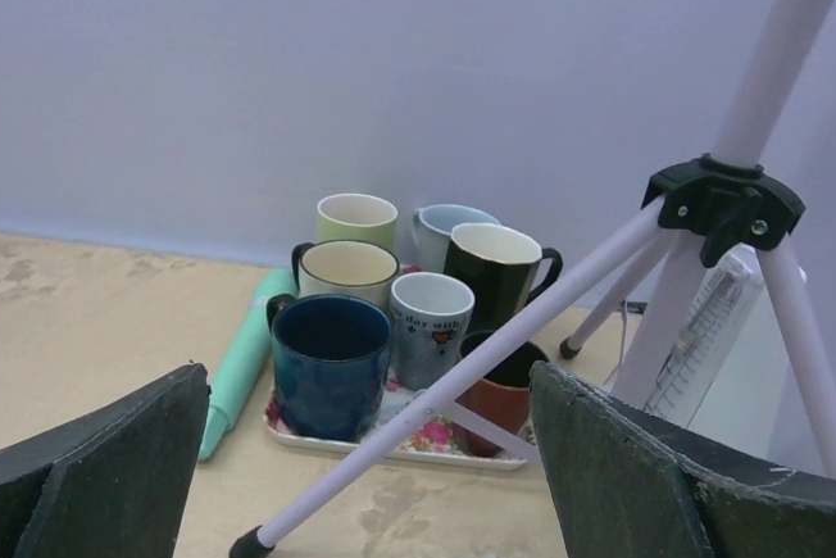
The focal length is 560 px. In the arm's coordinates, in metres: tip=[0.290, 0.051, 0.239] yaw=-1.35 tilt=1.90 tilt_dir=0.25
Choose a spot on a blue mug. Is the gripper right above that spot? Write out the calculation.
Blue mug: pixel (330, 364)
Where the gripper would land: below the picture
Error right in the picture: about -0.017 m
Error up in the picture: about 0.200 m
Picture right, in the arm's axes = (cos(yaw), sin(yaw)) = (cos(-1.35), sin(-1.35)) = (0.219, -0.976)
Picture up, in the arm's axes = (-sin(yaw), cos(yaw)) = (0.976, 0.219)
Move = error right * picture right + error up * picture up = -0.017 * (0.219, -0.976) + 0.200 * (0.976, 0.219) = (0.191, 0.060) m
New position = tip + move = (0.290, 0.051) + (0.191, 0.060) = (0.481, 0.111) m
Distance to move = sqrt(0.191^2 + 0.060^2) = 0.200 m
Lined up (within 0.02 m)? 0.200 >= 0.02, so no
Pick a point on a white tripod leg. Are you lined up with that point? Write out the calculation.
White tripod leg: pixel (434, 391)
Where the gripper would land: below the picture
Error right in the picture: about 0.041 m
Error up in the picture: about 0.118 m
Picture right, in the arm's axes = (cos(yaw), sin(yaw)) = (cos(-1.35), sin(-1.35)) = (0.219, -0.976)
Picture up, in the arm's axes = (-sin(yaw), cos(yaw)) = (0.976, 0.219)
Move = error right * picture right + error up * picture up = 0.041 * (0.219, -0.976) + 0.118 * (0.976, 0.219) = (0.124, -0.014) m
New position = tip + move = (0.290, 0.051) + (0.124, -0.014) = (0.414, 0.037) m
Distance to move = sqrt(0.124^2 + (-0.014)^2) = 0.125 m
Lined up (within 0.02 m)? 0.125 >= 0.02, so no
